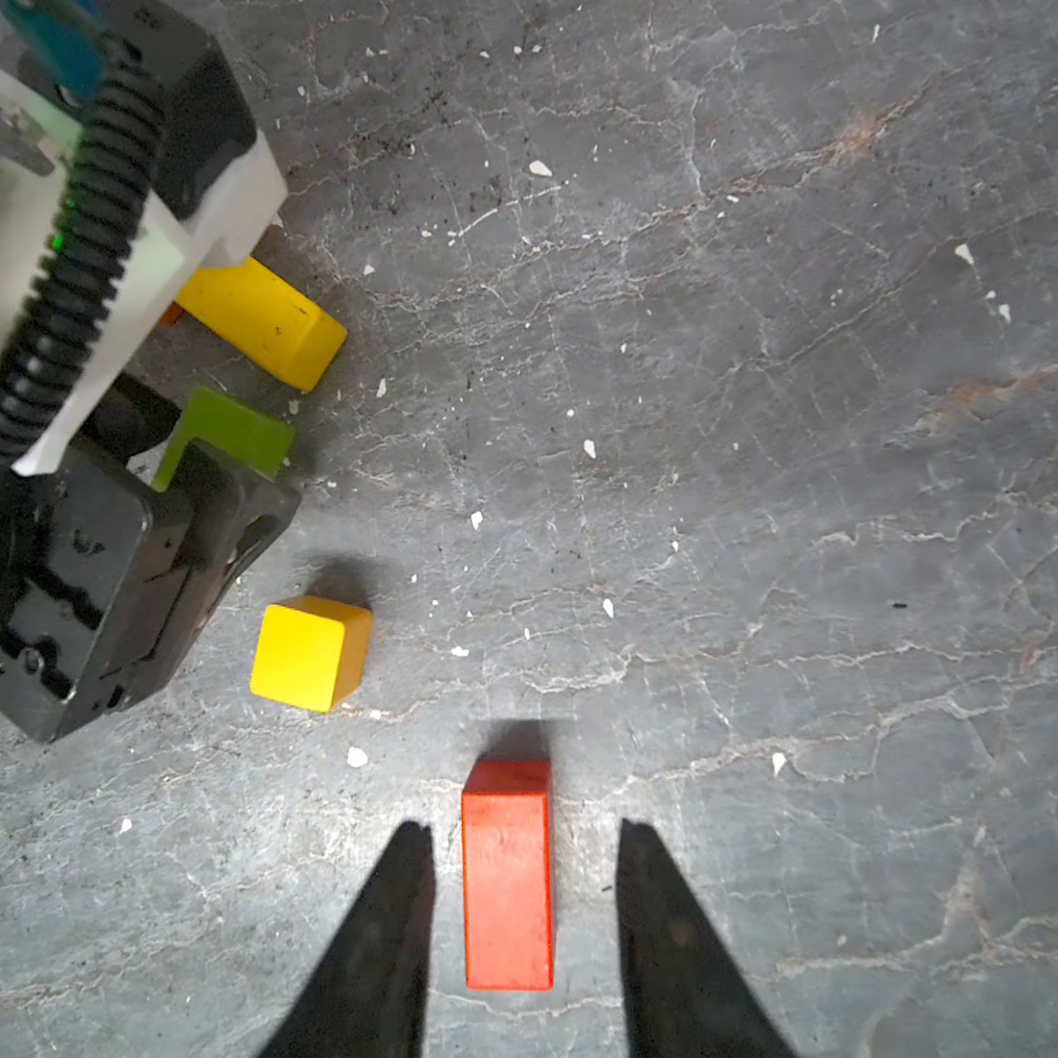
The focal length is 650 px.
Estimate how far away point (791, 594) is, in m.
0.24
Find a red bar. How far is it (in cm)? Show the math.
Position in the image: (509, 874)
Edge pixels: (463, 875), (552, 874)
Size in pixels = √((552 - 463)² + (875 - 874)²) = 89 px
Actual size ≈ 3.0 cm
Depth = focal length × actual size / size in pixels = 650 × 3.0 / 89 = 21.9 cm
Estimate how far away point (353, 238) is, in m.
0.26
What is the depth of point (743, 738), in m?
0.24
